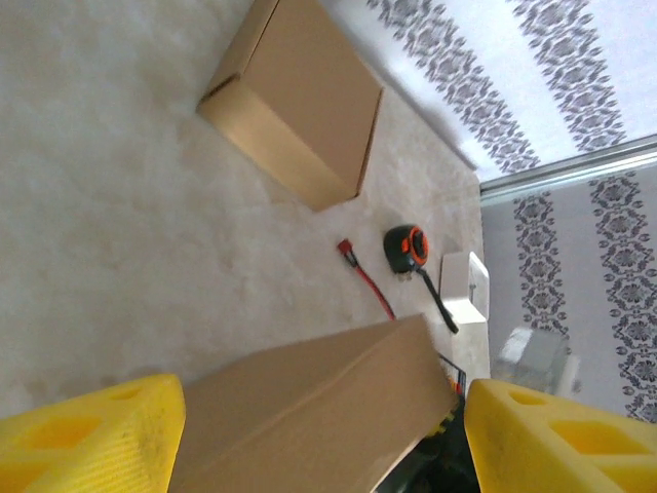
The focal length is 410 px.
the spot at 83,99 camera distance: 25.3 cm.
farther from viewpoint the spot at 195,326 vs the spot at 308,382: The spot at 195,326.
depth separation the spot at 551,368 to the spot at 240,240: 16.0 cm.
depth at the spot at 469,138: 71.1 cm.
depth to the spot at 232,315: 30.9 cm.
